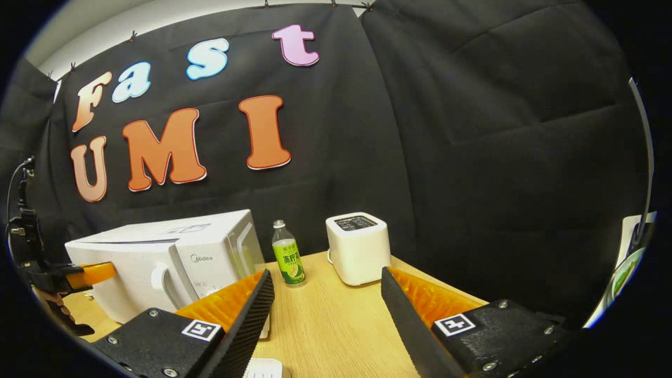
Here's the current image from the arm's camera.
Query: The spot at x=294, y=312 is how far from the camera? Tell me briefly.
Result: Approximately 41.3 cm.
Query: The spot at x=277, y=55 is how far from the camera? Tell me briefly.
Result: Approximately 79.4 cm.
Query: The spot at x=483, y=220 is how far from the camera? Tell me briefly.
Result: Approximately 67.7 cm.
Query: The spot at x=353, y=261 is how far from the camera? Tell me briefly.
Result: Approximately 48.3 cm.
Query: The spot at x=436, y=144 is how far from the camera? Tell me briefly.
Result: Approximately 82.6 cm.
Query: The spot at x=391, y=234 is how far from the camera? Tell me briefly.
Result: Approximately 96.2 cm.
Query: What's the camera's distance to the spot at x=467, y=163? Answer in a sentence.
Result: Its depth is about 71.8 cm.
